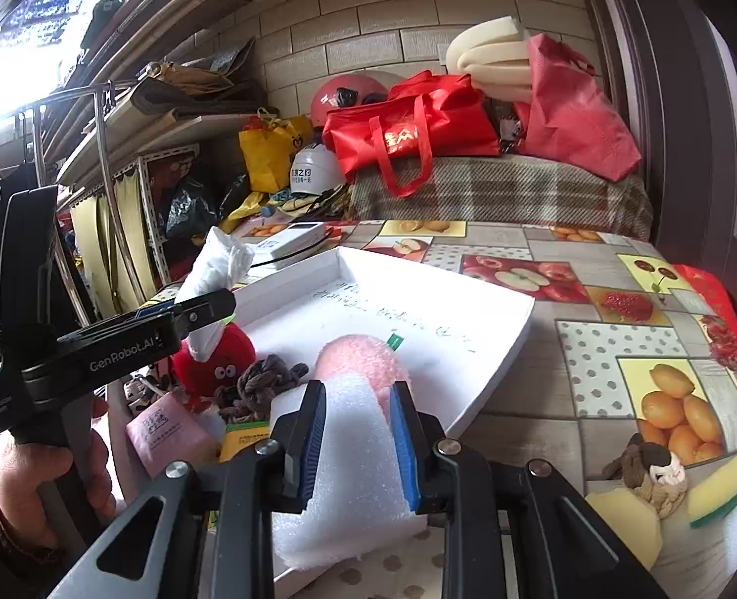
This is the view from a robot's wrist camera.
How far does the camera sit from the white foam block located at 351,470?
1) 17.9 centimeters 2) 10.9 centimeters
2
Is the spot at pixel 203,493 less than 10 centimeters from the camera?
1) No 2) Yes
2
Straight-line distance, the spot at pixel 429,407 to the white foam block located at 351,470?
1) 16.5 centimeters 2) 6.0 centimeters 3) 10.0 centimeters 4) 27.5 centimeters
3
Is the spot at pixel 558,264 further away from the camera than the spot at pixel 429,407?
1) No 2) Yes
2
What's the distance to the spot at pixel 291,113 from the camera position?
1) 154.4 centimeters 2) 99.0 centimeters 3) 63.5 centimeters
2
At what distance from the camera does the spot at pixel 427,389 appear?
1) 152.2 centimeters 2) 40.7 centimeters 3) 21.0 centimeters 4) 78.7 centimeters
3
